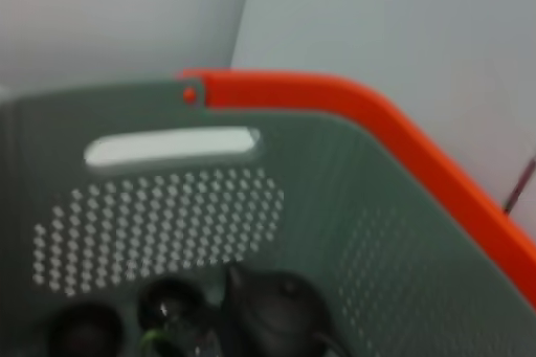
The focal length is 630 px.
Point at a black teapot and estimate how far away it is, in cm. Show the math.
Location: (281, 312)
Opposite edges: (224, 311), (328, 311)
Span in the image = 328 - 224 = 104 px
Actual span ≈ 7.4 cm
Distance from the camera = focal length × actual span / span in the image = 630 × 7.4 / 104 = 44.8 cm
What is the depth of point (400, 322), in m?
0.429
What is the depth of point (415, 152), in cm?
40.6
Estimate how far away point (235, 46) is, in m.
0.732
